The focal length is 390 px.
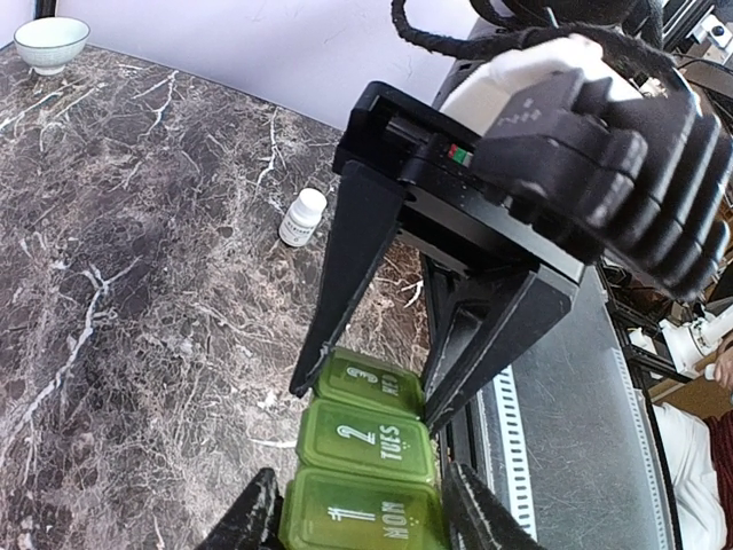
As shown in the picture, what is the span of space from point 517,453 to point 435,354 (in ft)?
1.05

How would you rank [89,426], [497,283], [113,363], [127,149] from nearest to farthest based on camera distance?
[497,283], [89,426], [113,363], [127,149]

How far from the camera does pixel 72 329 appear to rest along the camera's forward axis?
0.823 ft

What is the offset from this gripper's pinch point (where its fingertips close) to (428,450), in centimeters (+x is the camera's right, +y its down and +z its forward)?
(2.0, 0.1, 2.3)

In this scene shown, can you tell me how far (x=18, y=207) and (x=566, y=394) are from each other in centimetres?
69.5

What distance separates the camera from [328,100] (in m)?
0.63

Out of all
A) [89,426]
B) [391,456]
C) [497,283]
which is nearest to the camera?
[391,456]

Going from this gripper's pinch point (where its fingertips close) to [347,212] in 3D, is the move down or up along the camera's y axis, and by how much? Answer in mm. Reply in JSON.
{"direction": "up", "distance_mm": 73}

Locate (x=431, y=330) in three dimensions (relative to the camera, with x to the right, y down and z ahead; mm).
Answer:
(84, 60, 436)

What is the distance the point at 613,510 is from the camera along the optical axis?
399mm

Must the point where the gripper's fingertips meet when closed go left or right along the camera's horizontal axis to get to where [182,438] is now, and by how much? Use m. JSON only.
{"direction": "left", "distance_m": 0.130}

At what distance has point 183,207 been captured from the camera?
37.2cm

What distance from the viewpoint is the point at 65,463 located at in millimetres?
196

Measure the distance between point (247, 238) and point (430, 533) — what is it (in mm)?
349

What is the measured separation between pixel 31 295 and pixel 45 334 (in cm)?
3.9

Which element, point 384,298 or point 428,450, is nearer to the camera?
point 428,450

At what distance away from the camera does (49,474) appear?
0.18m

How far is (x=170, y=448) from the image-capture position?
242 millimetres

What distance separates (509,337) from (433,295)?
35.9 cm

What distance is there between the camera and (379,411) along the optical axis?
12.6cm

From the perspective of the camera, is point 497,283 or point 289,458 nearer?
point 497,283

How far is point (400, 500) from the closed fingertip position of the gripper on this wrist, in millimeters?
11

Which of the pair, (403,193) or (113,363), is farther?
(113,363)

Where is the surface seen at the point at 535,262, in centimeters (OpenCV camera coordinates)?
(5.7, -0.5, 11.7)

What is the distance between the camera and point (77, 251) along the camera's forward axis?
287mm

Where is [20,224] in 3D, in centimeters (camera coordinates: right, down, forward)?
(-30.9, -4.9, 26.6)

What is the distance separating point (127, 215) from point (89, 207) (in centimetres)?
4.1
